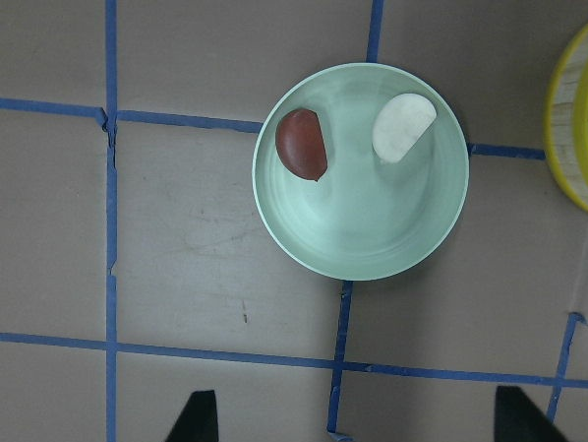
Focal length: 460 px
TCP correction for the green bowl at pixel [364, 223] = right by 3 cm, up by 4 cm
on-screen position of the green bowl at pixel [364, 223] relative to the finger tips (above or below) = above
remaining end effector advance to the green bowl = 30 cm
